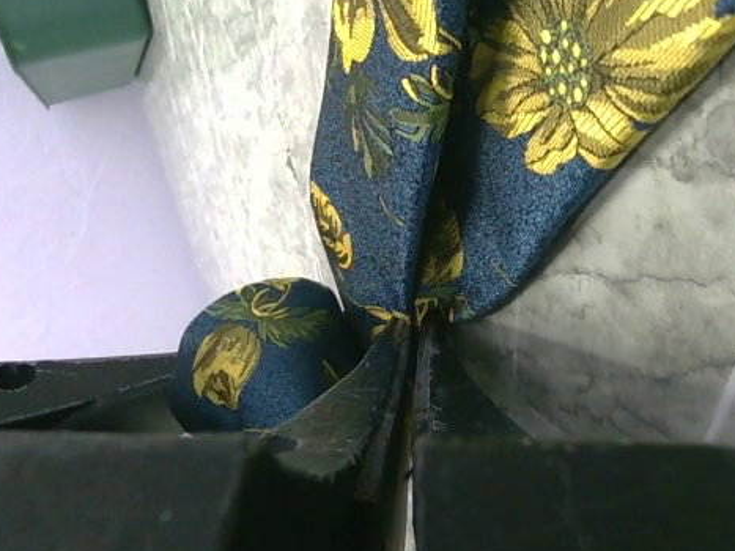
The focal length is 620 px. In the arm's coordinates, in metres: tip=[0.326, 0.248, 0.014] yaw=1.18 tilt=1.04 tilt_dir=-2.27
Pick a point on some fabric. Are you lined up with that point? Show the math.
Fabric: at (521, 24)
Going straight down, the gripper lands at: (438, 323)
Gap right in the picture: about 0.029 m
Gap up in the picture: about 0.078 m
Picture right, in the arm's axes = (cos(yaw), sin(yaw)) = (cos(1.18), sin(1.18)) = (0.381, 0.925)
Picture up, in the arm's axes = (-sin(yaw), cos(yaw)) = (-0.925, 0.381)
Move = gap right * picture right + gap up * picture up = 0.029 * (0.381, 0.925) + 0.078 * (-0.925, 0.381) = (-0.061, 0.057) m
Goal = tip + move = (0.326, 0.248) + (-0.061, 0.057) = (0.265, 0.305) m
Distance to move = sqrt((-0.061)^2 + 0.057^2) = 0.083 m
Lined up (within 0.02 m)? 0.083 >= 0.02, so no
